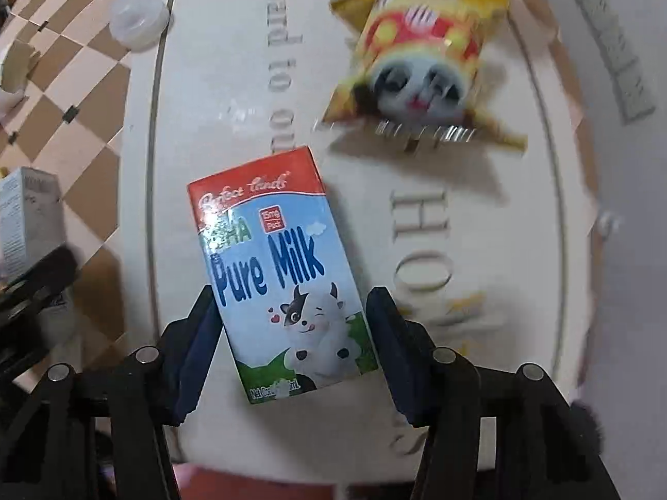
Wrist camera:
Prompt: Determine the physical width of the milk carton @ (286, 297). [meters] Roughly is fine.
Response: 0.05 meters

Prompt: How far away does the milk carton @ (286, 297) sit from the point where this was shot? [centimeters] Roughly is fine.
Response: 10 centimeters

